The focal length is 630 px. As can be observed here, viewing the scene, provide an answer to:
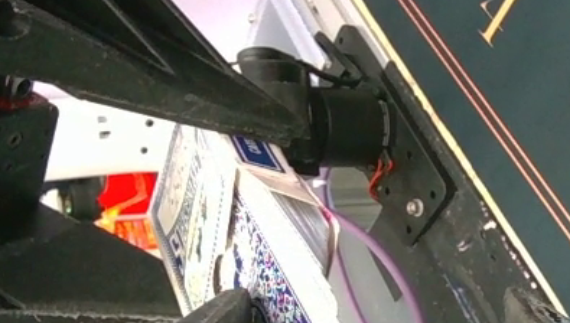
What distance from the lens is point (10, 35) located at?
151 mm

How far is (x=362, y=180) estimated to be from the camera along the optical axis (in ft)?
1.781

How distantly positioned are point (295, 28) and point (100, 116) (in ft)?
0.898

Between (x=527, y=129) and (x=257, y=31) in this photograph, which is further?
(x=257, y=31)

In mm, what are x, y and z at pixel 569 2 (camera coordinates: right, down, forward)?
(163, -92, 348)

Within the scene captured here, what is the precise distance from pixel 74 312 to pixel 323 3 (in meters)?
0.464

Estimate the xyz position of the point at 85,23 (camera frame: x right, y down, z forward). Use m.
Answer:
(-0.053, -0.037, 0.183)

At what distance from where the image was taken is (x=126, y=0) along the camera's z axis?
0.196 metres

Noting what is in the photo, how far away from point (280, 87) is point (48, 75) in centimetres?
27.5

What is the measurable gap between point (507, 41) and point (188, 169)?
267 millimetres

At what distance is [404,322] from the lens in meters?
0.483

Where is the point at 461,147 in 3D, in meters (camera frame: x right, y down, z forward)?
(0.124, -0.010, 0.432)

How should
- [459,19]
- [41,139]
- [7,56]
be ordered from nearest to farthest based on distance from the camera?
[7,56]
[41,139]
[459,19]

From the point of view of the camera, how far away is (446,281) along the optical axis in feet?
1.435

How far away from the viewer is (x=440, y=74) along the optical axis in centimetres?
45.2

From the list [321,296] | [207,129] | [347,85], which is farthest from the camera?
[347,85]

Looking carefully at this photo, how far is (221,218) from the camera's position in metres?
0.168

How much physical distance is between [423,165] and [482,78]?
0.080 metres

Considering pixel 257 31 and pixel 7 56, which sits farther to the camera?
pixel 257 31

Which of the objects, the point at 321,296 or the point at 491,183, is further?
the point at 491,183

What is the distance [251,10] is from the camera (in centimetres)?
74.7

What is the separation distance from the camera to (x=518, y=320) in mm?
122

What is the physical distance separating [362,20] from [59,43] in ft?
1.375
